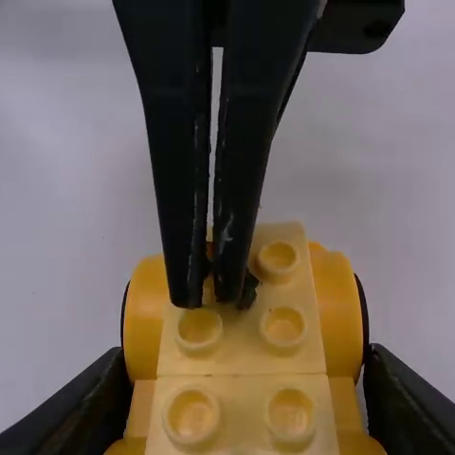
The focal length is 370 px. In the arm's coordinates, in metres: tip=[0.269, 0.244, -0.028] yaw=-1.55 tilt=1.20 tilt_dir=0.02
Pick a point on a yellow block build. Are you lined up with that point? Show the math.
Yellow block build: pixel (242, 366)
Spot straight below the gripper: (248, 368)
Gap right in the image ≈ -0.001 m
Gap up in the image ≈ -0.011 m
Image right, in the arm's axes = (cos(yaw), sin(yaw)) = (cos(-1.55), sin(-1.55)) = (0.021, -1.000)
Image up, in the arm's axes = (-sin(yaw), cos(yaw)) = (1.000, 0.021)
Move = gap right × image right + gap up × image up = -0.001 × (0.021, -1.000) + (-0.011) × (1.000, 0.021) = (-0.011, 0.001) m
New position = tip + move = (0.269, 0.244) + (-0.011, 0.001) = (0.258, 0.245) m
Length of the move = √((-0.011)² + 0.001²) = 0.011 m
Lined up (within 0.02 m)? 0.011 < 0.02, so yes
